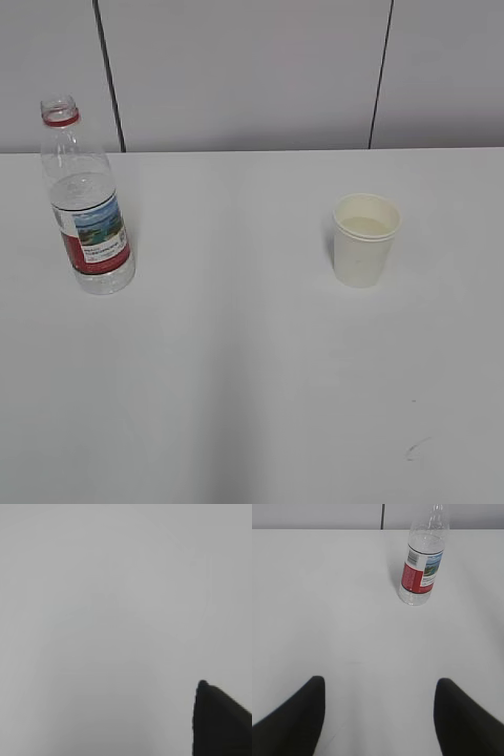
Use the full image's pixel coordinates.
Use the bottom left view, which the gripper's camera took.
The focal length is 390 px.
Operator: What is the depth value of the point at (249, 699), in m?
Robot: Its depth is about 0.380 m.
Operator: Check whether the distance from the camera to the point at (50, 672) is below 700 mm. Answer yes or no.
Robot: Yes
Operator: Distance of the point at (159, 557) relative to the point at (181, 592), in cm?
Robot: Around 5.8 cm.
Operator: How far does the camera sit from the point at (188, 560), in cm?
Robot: It's roughly 48.2 cm from the lens.
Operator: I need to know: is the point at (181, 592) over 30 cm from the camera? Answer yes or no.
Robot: Yes
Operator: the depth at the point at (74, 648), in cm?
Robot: 38.5 cm, roughly.
